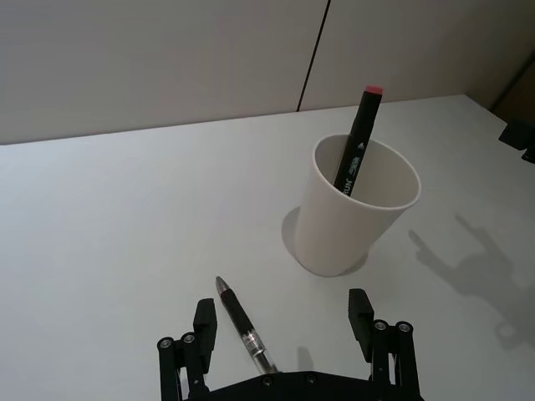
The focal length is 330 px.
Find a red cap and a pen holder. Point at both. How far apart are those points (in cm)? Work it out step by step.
Red cap: at (374, 89), depth ≈ 25.3 cm
Pen holder: at (334, 235), depth ≈ 25.5 cm
Gap in the image plane ≈ 11.6 cm
Depth gap = 25.5 − 25.3 = 0.2 cm
Distance = √(gap in the image plane² + depth gap²) = √(11.6² + 0.2²) = 11.6 cm
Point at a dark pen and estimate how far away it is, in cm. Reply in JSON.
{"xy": [243, 324], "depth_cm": 24.9}
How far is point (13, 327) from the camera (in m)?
0.219
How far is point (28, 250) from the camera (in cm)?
25.6
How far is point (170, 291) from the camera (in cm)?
26.3
